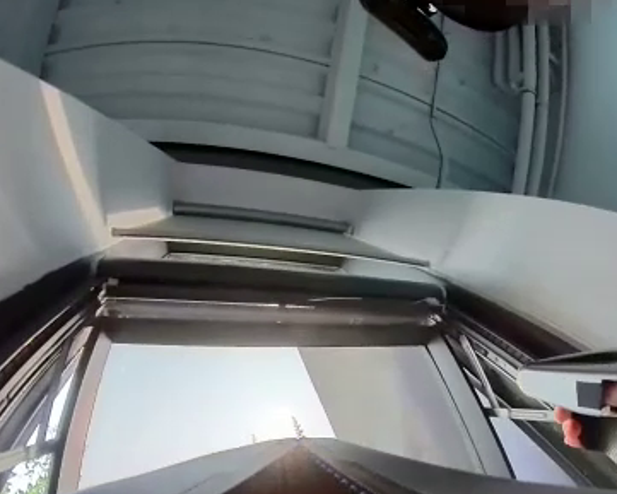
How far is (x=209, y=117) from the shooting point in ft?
4.272

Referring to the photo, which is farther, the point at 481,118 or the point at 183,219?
the point at 481,118

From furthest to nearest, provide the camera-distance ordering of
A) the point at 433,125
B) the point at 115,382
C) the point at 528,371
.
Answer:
the point at 433,125, the point at 115,382, the point at 528,371

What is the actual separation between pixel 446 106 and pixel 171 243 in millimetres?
1857

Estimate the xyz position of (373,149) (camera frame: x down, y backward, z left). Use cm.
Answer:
(-59.4, -155.4, -38.4)

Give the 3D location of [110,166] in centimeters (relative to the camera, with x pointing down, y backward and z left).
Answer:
(-16.6, -41.8, 35.9)

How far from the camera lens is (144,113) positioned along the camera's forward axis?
120.7cm

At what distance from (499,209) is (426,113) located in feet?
4.594

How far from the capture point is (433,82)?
1566mm

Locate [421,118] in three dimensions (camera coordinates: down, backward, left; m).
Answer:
(-0.850, -1.594, -0.711)

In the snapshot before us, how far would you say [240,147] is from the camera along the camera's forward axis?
1.166 meters

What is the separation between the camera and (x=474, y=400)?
377 mm

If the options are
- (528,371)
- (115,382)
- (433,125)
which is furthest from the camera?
(433,125)

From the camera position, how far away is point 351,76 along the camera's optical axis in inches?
49.07

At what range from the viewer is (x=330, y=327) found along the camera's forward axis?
44.7 centimetres

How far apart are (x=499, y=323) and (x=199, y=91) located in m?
1.579

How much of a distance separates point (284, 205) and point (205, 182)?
1.104ft

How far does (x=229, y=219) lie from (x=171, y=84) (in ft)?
2.835

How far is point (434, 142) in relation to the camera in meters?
1.651

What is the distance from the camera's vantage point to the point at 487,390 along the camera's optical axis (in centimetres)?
37.9

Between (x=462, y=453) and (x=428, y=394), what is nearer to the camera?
(x=462, y=453)

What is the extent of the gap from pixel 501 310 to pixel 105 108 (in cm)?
182.4

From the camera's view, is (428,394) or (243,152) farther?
(243,152)
